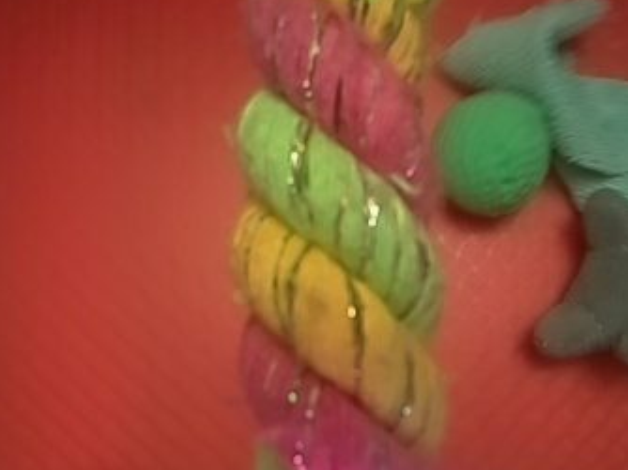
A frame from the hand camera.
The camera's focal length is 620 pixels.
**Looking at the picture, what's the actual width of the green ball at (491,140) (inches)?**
Maybe 1.4 in.

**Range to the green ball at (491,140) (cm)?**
It's roughly 19.3 cm from the lens.

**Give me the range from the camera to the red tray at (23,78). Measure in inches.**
Its depth is about 9.4 in.

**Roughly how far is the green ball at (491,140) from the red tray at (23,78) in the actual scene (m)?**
~0.183 m

